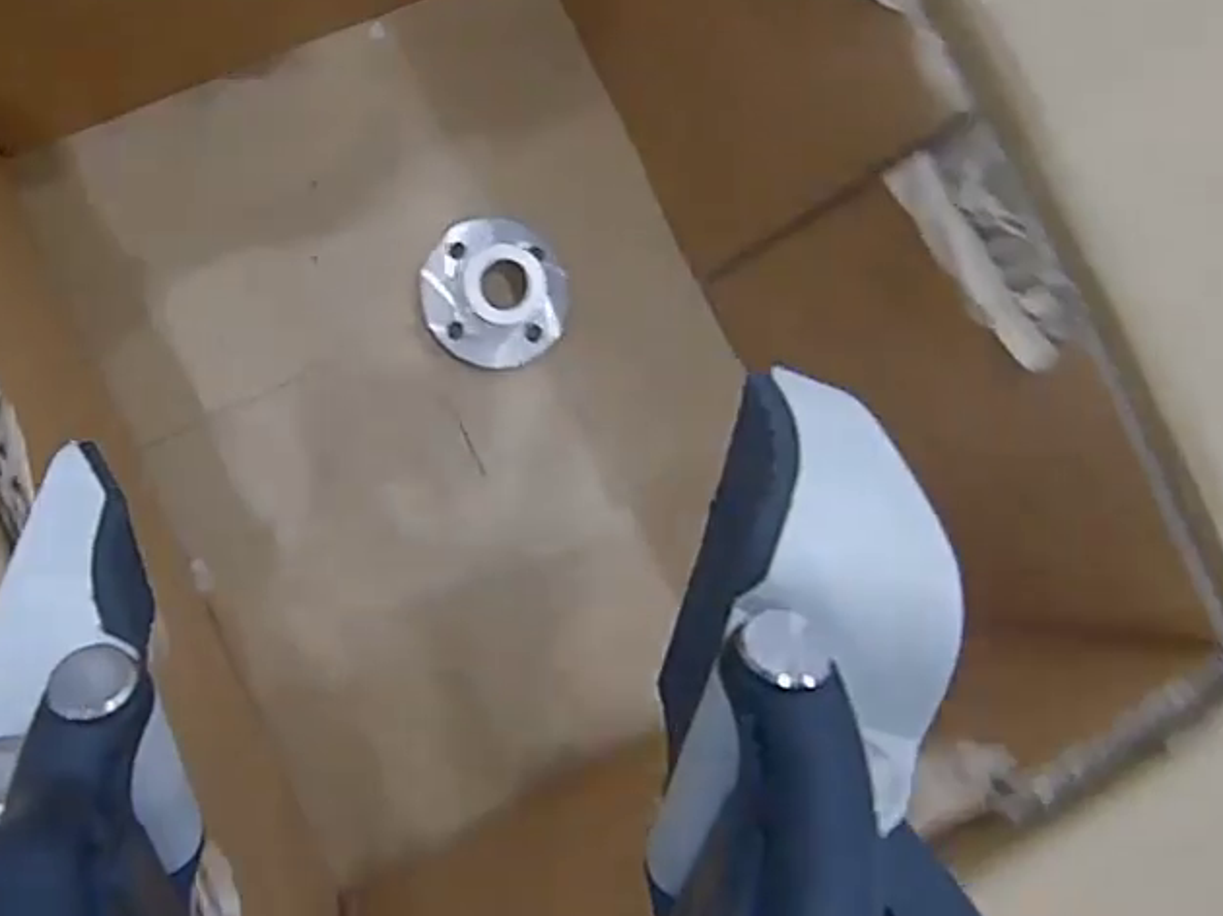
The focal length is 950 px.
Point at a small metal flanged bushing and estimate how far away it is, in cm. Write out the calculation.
Location: (495, 286)
Edge pixels: (494, 218), (494, 367)
Apparent size = 367 - 218 = 149 px
Physical size: about 5.6 cm
Distance from the camera = focal length * physical size / apparent size = 950 * 5.6 / 149 = 35.7 cm
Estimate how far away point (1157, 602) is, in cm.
22.7
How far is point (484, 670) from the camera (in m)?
0.334
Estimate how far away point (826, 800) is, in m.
0.072
